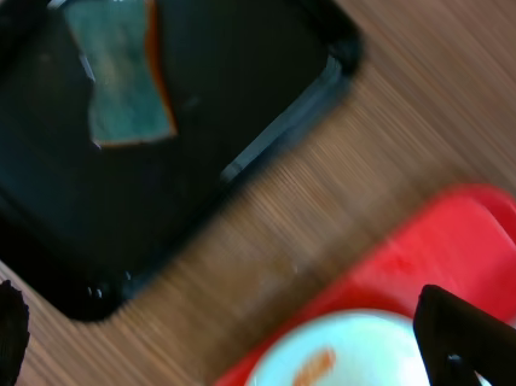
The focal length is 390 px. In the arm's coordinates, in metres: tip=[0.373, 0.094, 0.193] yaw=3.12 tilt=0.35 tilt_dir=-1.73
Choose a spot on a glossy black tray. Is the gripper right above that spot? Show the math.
Glossy black tray: at (83, 211)
Where the gripper would land: (206, 185)
Offset right in the picture ≈ -0.091 m
Offset up in the picture ≈ -0.020 m
Picture right, in the arm's axes = (cos(yaw), sin(yaw)) = (cos(3.12), sin(3.12)) = (-1.000, 0.022)
Picture up, in the arm's axes = (-sin(yaw), cos(yaw)) = (-0.022, -1.000)
Move = offset right × picture right + offset up × picture up = -0.091 × (-1.000, 0.022) + (-0.020) × (-0.022, -1.000) = (0.091, 0.018) m
Target = tip + move = (0.373, 0.094) + (0.091, 0.018) = (0.464, 0.112) m
Distance to move = √(0.091² + 0.018²) = 0.093 m
Lined up (within 0.02 m)? 0.093 ≥ 0.02, so no
